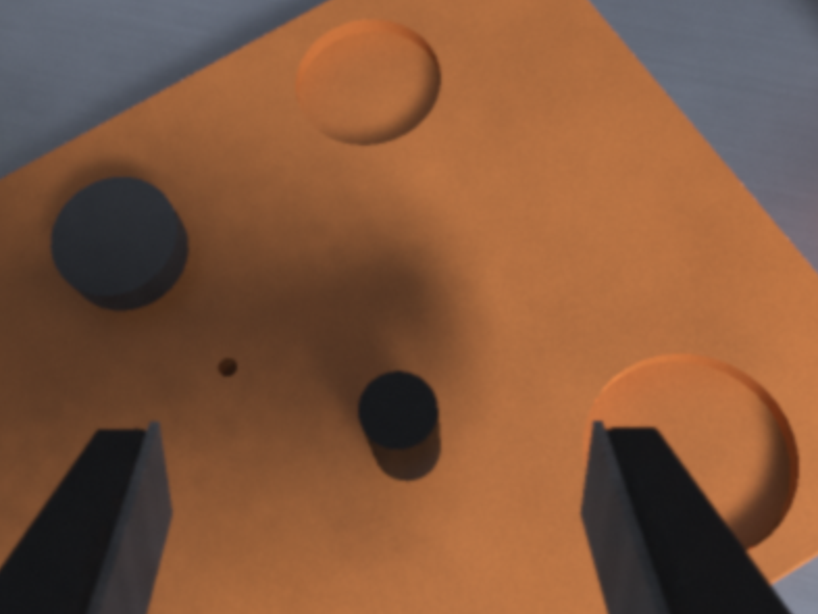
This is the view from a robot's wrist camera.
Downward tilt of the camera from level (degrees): 70
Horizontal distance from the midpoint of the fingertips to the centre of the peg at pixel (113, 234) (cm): 7.9
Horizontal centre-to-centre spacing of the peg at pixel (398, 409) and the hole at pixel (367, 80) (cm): 8.4
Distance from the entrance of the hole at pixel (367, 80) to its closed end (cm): 0.5
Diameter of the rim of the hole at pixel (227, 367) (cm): 0.4
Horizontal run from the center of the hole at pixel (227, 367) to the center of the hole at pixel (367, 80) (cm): 7.2
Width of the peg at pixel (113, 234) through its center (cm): 2.7
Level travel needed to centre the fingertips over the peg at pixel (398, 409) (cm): 1.2
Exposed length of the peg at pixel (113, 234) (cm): 0.9
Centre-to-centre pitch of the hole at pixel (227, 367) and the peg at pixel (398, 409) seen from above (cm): 4.0
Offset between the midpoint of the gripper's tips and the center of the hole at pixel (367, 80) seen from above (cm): 9.5
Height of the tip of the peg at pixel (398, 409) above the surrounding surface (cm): 3.1
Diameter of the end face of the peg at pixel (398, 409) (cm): 1.3
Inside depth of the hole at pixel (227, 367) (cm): 0.5
